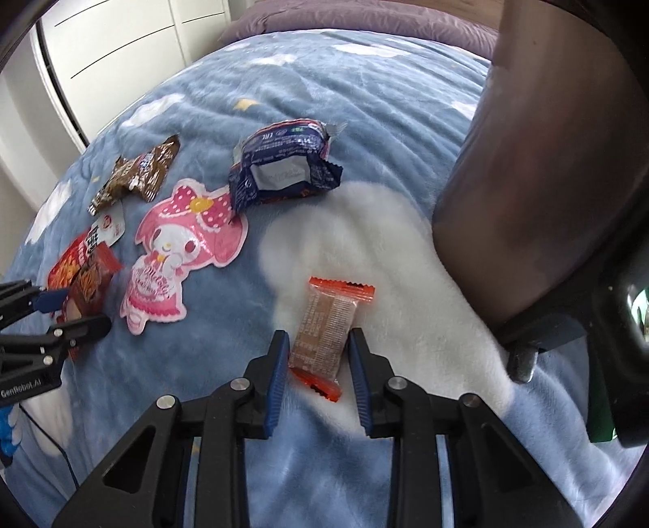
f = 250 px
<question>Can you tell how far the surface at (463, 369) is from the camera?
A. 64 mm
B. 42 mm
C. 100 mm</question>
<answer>C. 100 mm</answer>
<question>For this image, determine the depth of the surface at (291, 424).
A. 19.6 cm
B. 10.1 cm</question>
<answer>B. 10.1 cm</answer>
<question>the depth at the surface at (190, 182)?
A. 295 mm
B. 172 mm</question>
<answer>B. 172 mm</answer>
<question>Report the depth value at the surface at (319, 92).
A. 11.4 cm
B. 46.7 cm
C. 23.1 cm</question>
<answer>C. 23.1 cm</answer>
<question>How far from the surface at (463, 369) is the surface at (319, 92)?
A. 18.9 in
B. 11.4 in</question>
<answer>B. 11.4 in</answer>
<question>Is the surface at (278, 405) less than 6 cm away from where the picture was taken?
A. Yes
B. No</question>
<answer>B. No</answer>
